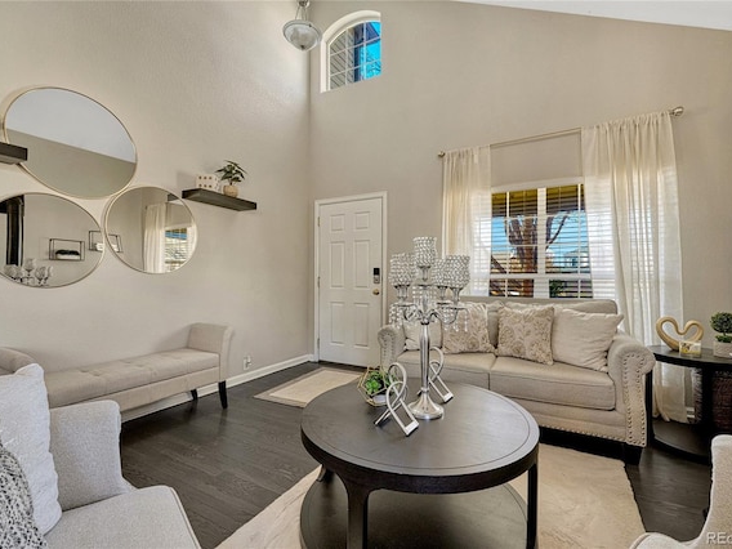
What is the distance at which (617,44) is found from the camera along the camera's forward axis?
9.79 feet

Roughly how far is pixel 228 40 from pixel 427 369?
394 centimetres

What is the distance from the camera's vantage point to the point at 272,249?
165 inches

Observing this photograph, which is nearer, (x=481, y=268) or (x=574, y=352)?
(x=574, y=352)

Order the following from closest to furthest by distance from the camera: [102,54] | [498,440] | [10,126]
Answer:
[498,440], [10,126], [102,54]

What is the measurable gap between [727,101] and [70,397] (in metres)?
5.01

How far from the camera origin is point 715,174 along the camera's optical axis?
8.66 ft

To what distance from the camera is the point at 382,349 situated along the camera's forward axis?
2.92 meters

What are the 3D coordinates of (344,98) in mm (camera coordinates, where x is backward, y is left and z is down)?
(-4461, 263, -2251)

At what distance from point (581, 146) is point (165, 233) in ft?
12.5

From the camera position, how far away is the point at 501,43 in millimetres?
3499

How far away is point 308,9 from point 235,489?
549 centimetres

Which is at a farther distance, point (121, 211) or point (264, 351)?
point (264, 351)

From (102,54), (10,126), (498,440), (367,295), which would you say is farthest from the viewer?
(367,295)

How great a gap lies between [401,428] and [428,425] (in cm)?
14

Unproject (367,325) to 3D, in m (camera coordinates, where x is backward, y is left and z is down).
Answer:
(-4.25, -0.03, 0.62)

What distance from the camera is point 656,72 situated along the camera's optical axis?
2.84 metres

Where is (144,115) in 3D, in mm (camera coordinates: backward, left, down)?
(-2995, 1853, -1340)

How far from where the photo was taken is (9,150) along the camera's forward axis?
7.09 ft

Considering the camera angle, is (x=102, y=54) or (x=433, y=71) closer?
(x=102, y=54)

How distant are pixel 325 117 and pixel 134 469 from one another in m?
4.17

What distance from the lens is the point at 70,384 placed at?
83.6 inches

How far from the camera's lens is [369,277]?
13.9 feet
